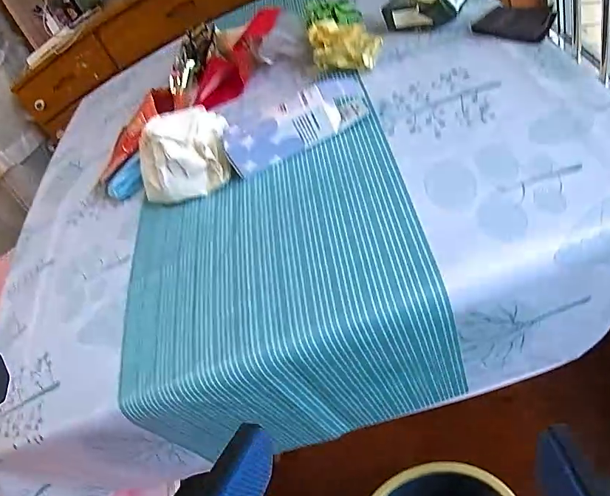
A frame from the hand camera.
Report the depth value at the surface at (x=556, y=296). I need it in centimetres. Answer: 24.8cm.
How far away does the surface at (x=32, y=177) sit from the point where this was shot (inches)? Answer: 52.1in.
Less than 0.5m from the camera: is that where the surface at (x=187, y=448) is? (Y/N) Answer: Y.
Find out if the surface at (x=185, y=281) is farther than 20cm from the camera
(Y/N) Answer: Y.
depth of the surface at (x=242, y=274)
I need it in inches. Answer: 12.0in.
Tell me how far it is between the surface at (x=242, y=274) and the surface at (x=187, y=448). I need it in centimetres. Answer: 14.2cm.
